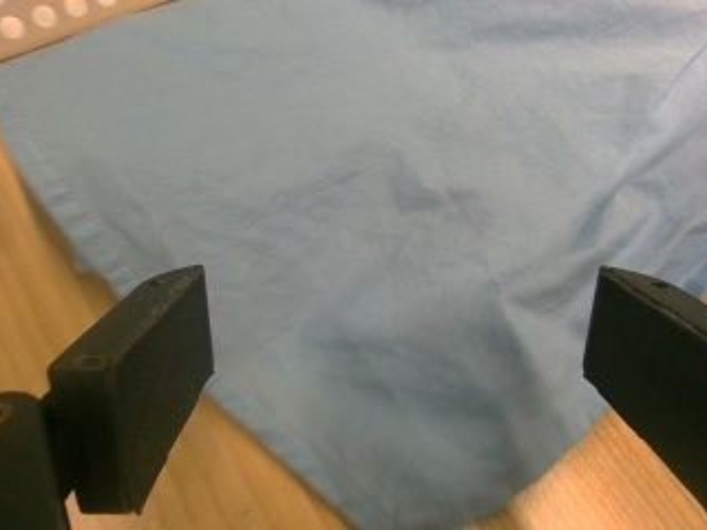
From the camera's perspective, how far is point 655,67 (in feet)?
0.543

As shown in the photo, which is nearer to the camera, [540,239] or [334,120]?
[540,239]

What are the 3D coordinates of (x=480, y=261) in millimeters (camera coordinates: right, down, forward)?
(37, -1, 141)

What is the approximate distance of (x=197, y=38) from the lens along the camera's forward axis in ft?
0.642

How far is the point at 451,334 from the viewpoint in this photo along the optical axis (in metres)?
0.131

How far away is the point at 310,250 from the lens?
0.148 m

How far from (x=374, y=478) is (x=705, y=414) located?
76mm

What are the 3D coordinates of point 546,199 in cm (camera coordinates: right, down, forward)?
(6.0, -2.0, 14.9)

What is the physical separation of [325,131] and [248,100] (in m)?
0.034

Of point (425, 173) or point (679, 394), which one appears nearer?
point (679, 394)

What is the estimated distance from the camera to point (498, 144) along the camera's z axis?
16.0 centimetres

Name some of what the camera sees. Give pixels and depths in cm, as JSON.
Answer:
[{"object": "blue cloth", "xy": [385, 199], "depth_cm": 15.3}]

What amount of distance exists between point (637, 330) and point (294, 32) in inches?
6.65

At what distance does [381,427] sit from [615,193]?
0.329 feet

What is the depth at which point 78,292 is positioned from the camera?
0.156 meters

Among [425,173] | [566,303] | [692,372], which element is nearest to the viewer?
[692,372]

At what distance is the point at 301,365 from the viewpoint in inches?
5.23

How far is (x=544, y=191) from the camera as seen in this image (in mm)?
151
